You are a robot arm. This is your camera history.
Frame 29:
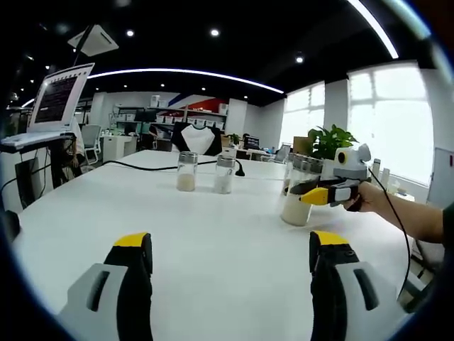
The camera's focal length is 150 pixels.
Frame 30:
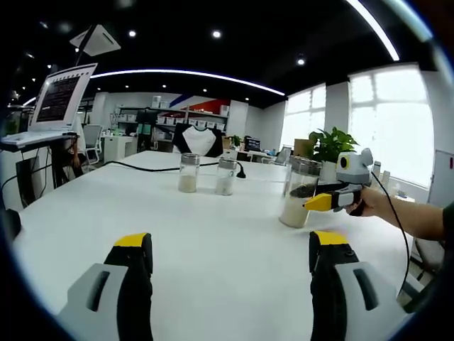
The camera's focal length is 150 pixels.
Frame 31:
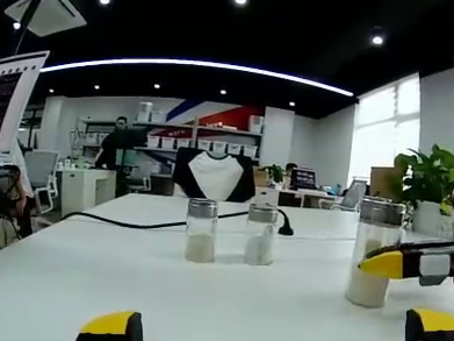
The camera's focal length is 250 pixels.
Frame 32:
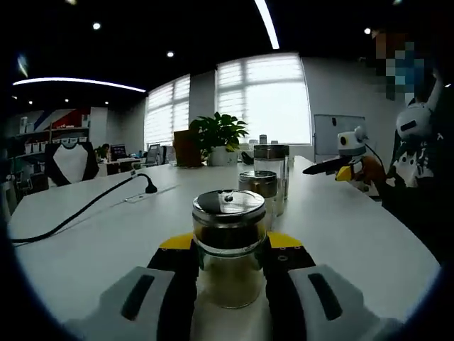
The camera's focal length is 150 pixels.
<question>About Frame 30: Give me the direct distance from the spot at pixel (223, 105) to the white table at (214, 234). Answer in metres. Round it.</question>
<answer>5.40 m</answer>
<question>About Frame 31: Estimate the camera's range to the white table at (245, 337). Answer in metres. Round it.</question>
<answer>0.17 m</answer>
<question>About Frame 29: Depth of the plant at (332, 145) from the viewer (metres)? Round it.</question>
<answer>0.75 m</answer>
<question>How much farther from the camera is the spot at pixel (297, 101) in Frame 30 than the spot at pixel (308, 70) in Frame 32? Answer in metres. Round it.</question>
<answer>1.64 m</answer>
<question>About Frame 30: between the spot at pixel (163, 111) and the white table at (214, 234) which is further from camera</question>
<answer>The spot at pixel (163, 111)</answer>
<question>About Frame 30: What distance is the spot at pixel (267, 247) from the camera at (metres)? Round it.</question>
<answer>0.18 m</answer>
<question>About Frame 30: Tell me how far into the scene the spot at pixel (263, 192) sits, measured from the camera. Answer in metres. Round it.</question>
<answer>0.43 m</answer>
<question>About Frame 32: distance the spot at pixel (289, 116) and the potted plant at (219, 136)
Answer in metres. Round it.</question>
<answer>1.81 m</answer>
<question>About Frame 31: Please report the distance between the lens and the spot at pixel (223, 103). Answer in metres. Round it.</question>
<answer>5.49 m</answer>
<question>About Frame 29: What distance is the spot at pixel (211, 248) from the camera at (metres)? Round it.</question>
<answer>0.16 m</answer>
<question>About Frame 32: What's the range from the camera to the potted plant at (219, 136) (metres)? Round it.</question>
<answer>0.96 m</answer>
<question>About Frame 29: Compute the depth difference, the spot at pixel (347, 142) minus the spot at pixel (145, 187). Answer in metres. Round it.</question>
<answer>0.38 m</answer>
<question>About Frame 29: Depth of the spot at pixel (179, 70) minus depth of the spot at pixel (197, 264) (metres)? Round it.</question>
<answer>2.78 m</answer>
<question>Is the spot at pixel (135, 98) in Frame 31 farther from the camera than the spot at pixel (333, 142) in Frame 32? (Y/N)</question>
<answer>Y</answer>
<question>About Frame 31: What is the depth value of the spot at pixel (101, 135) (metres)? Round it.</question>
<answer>5.01 m</answer>
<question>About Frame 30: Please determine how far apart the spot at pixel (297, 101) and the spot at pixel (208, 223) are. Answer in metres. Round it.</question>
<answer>4.33 m</answer>
